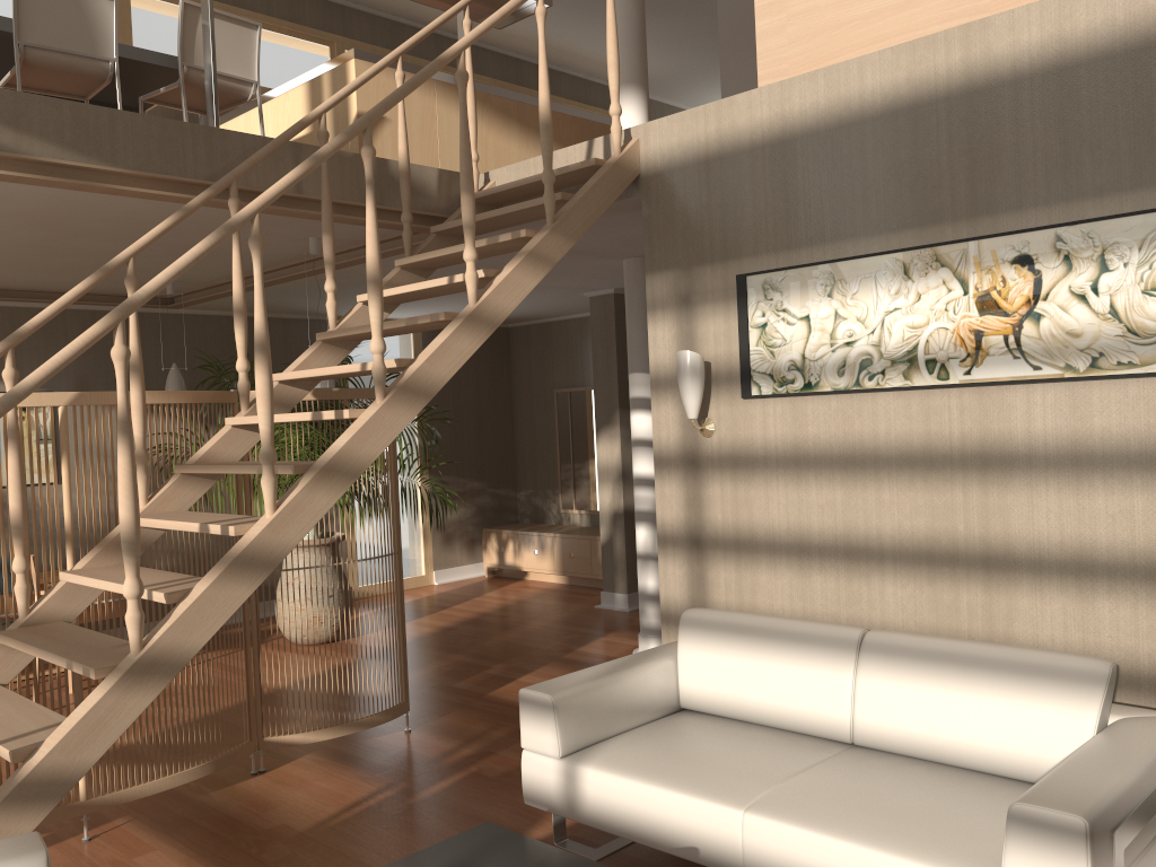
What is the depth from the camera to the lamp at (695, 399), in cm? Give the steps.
Edge pixels: (690, 350), (703, 436)
Real span across the view ≈ 35.0 cm
Apparent span = √((703 - 690)² + (436 - 350)²) = 87 px
Focal length ≈ 1000 px
Depth = focal length · real span / apparent span = 1000 · 35.0 / 87 = 402.3 cm
